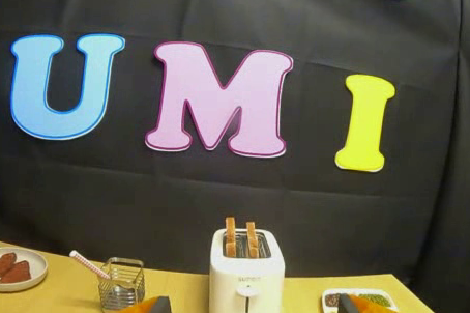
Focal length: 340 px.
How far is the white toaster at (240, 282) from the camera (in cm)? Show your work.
Real size ≈ 11.7 cm
Edge pixels: (209, 282), (283, 282)
Size in the image = 283 - 209 = 74 px
Depth = focal length × real size / size in the image = 340 × 11.7 / 74 = 53.8 cm
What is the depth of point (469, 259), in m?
0.906
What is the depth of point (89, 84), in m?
0.758
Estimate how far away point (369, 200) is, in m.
0.916
